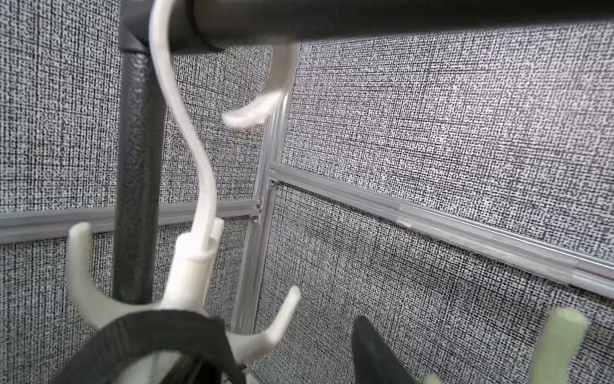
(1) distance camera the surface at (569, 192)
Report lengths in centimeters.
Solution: 31.9
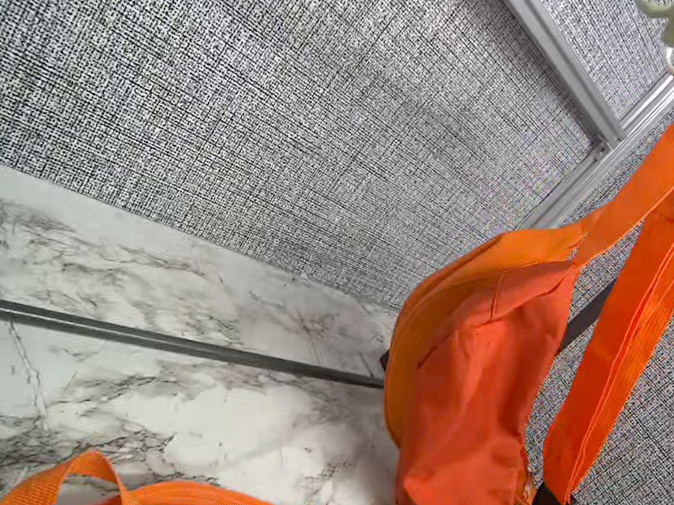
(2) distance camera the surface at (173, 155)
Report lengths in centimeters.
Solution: 59.1
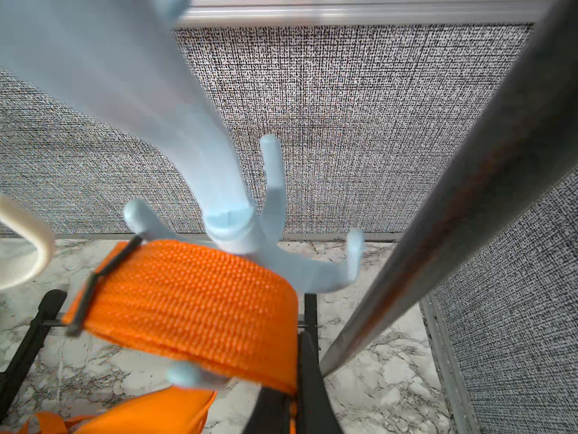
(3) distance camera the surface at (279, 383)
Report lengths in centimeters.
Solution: 6.5
